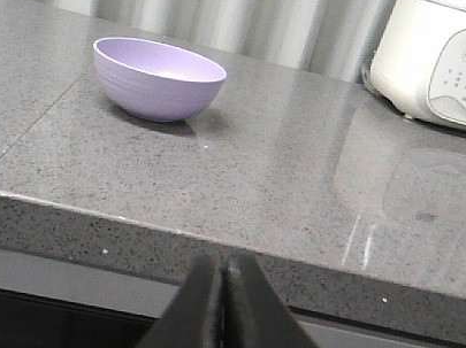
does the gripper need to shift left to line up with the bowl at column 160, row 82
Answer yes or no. Yes.
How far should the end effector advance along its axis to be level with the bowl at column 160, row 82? About 16.2 in.
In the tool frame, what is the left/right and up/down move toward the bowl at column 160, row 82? Left 2.3 in / down 2.1 in.
